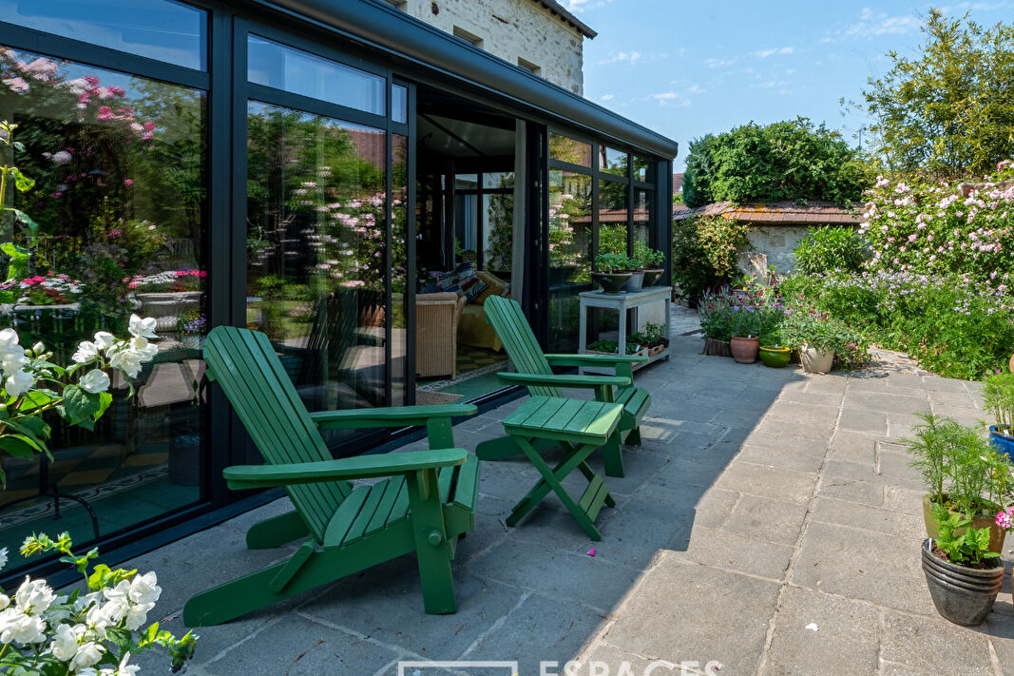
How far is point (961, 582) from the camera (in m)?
2.29
